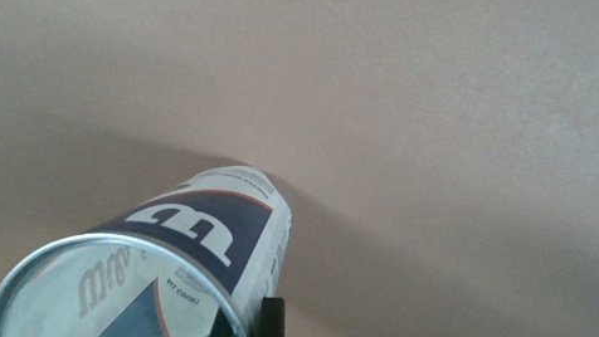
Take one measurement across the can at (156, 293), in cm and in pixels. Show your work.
True span ≈ 7.4 cm
Edges: (15, 266), (257, 313)
Span in pixels = √((257 - 15)² + (313 - 266)²) = 247 px
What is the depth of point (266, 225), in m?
0.204
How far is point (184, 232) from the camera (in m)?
0.149
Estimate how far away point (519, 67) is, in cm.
30.9
